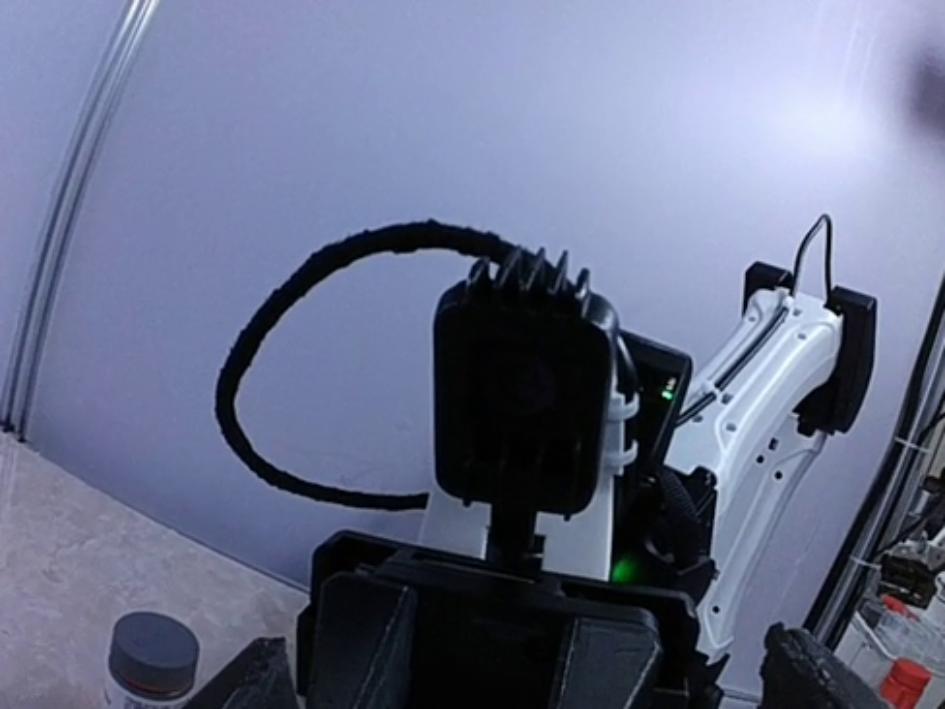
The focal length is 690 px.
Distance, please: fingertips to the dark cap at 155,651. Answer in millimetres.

It measures 316 millimetres.

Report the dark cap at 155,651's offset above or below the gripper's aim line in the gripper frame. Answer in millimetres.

Move 203 millimetres down.

